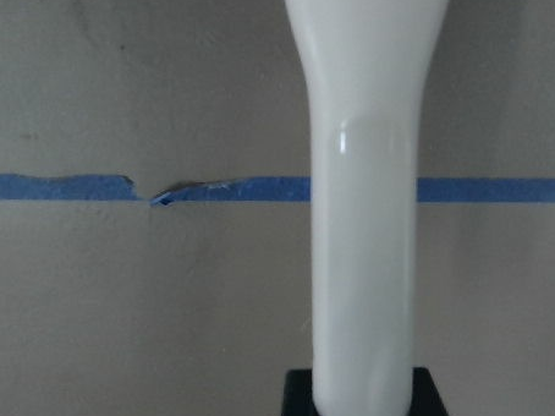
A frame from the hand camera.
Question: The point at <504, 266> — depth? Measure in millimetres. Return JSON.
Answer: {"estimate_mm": 217}

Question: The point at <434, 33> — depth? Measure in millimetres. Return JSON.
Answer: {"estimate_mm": 138}

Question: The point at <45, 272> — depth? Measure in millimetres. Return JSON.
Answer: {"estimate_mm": 217}

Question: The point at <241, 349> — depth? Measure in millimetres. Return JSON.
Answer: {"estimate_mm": 238}

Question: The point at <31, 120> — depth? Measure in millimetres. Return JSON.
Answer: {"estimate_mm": 186}

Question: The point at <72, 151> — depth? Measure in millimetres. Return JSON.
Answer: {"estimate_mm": 192}

